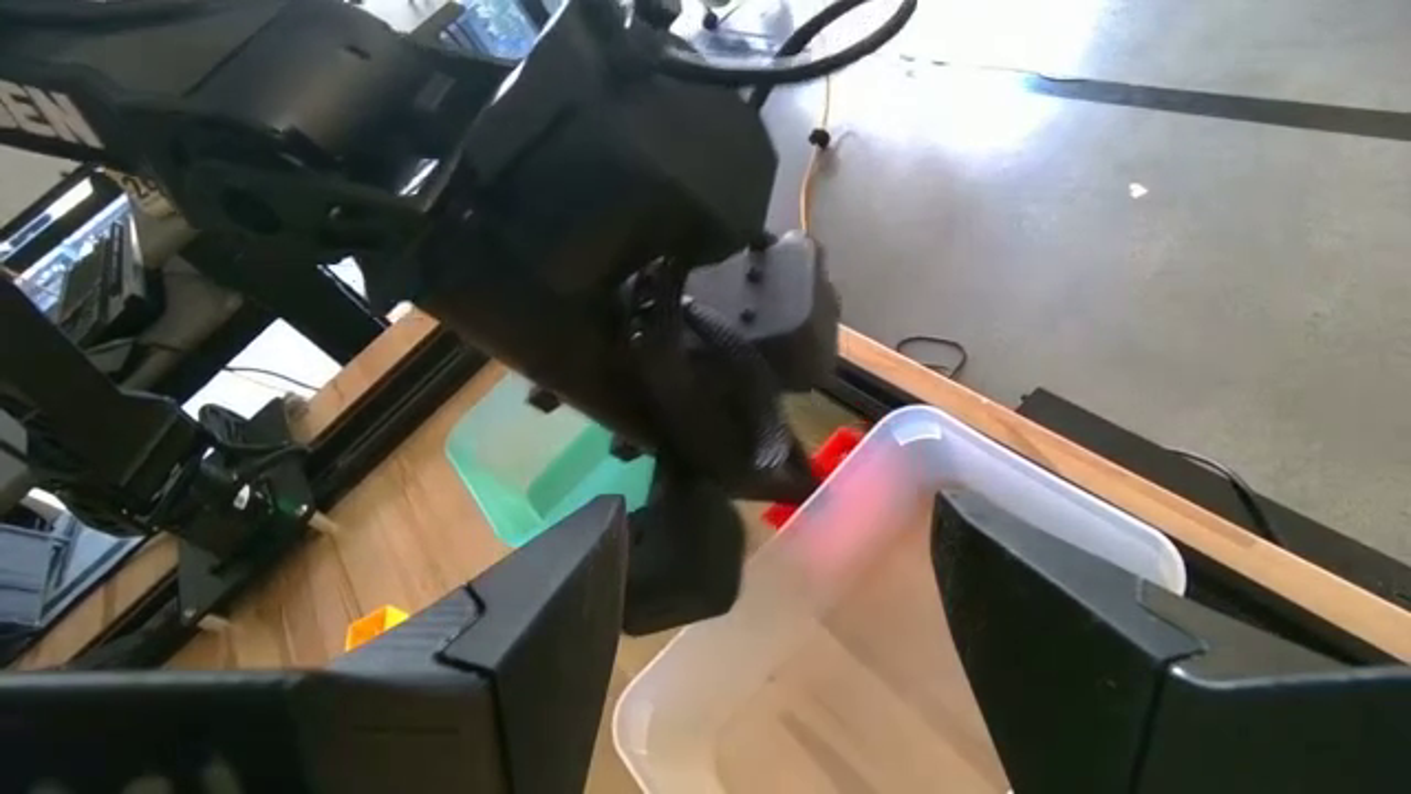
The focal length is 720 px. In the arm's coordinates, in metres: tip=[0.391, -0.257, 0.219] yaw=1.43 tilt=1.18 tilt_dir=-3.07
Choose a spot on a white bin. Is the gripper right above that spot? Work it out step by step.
White bin: at (805, 695)
Going straight down, the gripper lands: below the picture
Error right in the picture ≈ -0.076 m
Error up in the picture ≈ 0.063 m
Picture right, in the arm's axes = (cos(yaw), sin(yaw)) = (cos(1.43), sin(1.43)) = (0.140, 0.990)
Picture up, in the arm's axes = (-sin(yaw), cos(yaw)) = (-0.990, 0.140)
Move = error right × picture right + error up × picture up = -0.076 × (0.140, 0.990) + 0.063 × (-0.990, 0.140) = (-0.073, -0.066) m
New position = tip + move = (0.391, -0.257) + (-0.073, -0.066) = (0.318, -0.323) m
Length of the move = √((-0.073)² + (-0.066)²) = 0.098 m
Lined up (within 0.02 m)? 0.098 ≥ 0.02, so no
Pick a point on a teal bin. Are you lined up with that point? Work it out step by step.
Teal bin: at (536, 464)
Going straight down, the gripper lands: below the picture
Error right in the picture ≈ -0.248 m
Error up in the picture ≈ 0.242 m
Picture right, in the arm's axes = (cos(yaw), sin(yaw)) = (cos(1.43), sin(1.43)) = (0.140, 0.990)
Picture up, in the arm's axes = (-sin(yaw), cos(yaw)) = (-0.990, 0.140)
Move = error right × picture right + error up × picture up = -0.248 × (0.140, 0.990) + 0.242 × (-0.990, 0.140) = (-0.274, -0.212) m
New position = tip + move = (0.391, -0.257) + (-0.274, -0.212) = (0.117, -0.469) m
Length of the move = √((-0.274)² + (-0.212)²) = 0.346 m
Lined up (within 0.02 m)? 0.346 ≥ 0.02, so no
